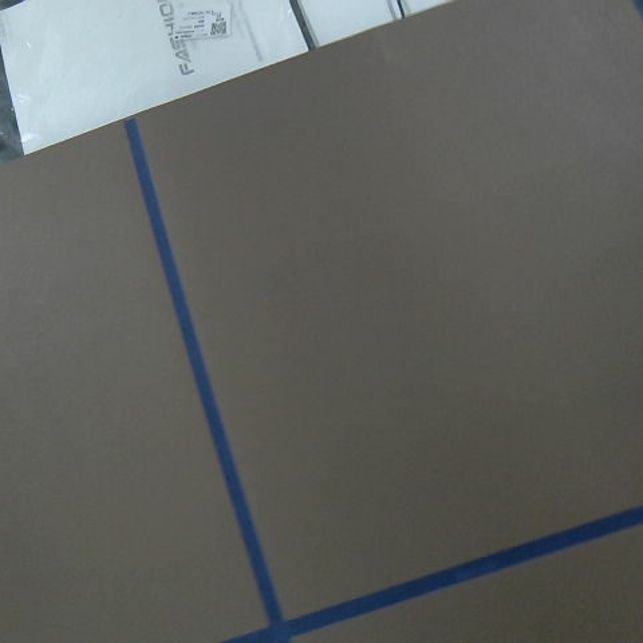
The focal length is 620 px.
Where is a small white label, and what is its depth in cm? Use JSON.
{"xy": [198, 20], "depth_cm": 54.5}
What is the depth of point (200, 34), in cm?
54.4
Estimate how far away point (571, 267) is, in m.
0.426
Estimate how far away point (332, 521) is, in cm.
39.5
